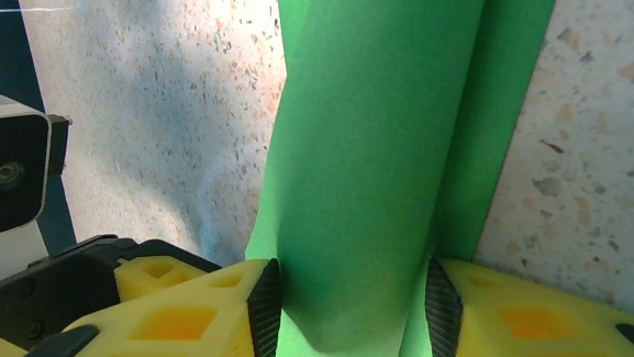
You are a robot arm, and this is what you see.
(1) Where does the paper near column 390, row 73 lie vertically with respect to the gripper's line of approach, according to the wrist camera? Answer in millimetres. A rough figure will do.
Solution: 49 mm up
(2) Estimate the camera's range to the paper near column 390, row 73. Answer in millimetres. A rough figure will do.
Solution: 67 mm
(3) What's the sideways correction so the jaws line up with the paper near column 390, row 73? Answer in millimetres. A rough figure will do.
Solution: 5 mm right
